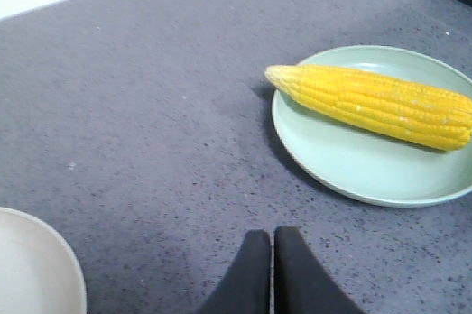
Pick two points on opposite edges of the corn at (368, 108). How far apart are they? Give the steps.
Physical size ≈ 4.6 cm
Edge pixels: (364, 128), (377, 74)
Size in pixels = √((377 − 364)² + (128 − 74)²) = 56 px
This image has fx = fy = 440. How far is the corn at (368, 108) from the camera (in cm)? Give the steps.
Depth = focal length × physical size ÷ size in pixels = 440 × 4.6 ÷ 56 = 36.1 cm
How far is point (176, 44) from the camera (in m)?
0.501
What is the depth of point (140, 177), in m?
0.369
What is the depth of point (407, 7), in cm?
56.3
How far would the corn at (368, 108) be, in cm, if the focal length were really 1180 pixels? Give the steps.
Depth = focal length × physical size ÷ size in pixels = 1180 × 4.6 ÷ 56 = 96.9 cm
